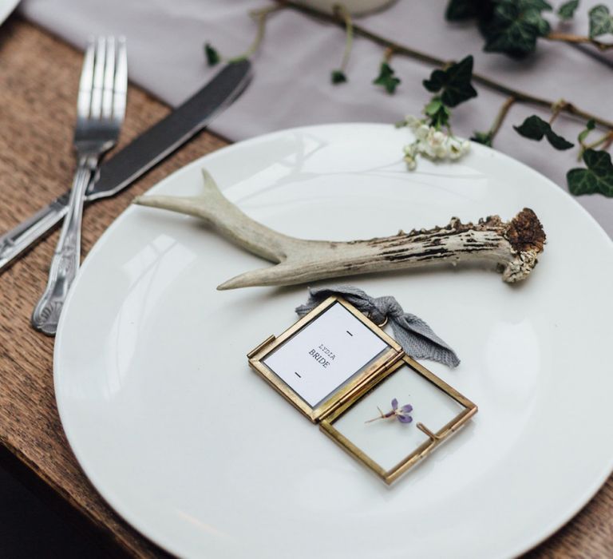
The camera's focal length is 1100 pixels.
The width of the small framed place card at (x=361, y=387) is 5 centimetres.
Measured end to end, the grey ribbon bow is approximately 8 centimetres.
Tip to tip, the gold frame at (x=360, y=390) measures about 9 centimetres.
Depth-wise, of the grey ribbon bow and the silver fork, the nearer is the grey ribbon bow.
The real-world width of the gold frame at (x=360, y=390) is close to 5 centimetres.
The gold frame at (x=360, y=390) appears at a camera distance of 48 centimetres.
